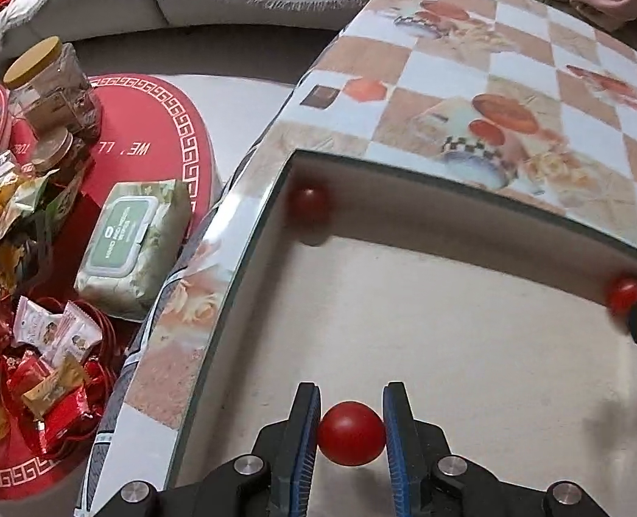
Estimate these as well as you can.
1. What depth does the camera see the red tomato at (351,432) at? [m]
The red tomato at (351,432) is at a depth of 0.102 meters.
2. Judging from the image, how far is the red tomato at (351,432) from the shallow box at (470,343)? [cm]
The red tomato at (351,432) and the shallow box at (470,343) sit about 8.5 centimeters from each other.
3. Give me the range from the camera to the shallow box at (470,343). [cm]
From the lens, the shallow box at (470,343) is about 16.0 centimeters away.
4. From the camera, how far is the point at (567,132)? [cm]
From the lens, the point at (567,132) is about 23.3 centimeters away.
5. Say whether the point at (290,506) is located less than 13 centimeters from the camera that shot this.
Yes
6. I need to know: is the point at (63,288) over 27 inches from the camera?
No
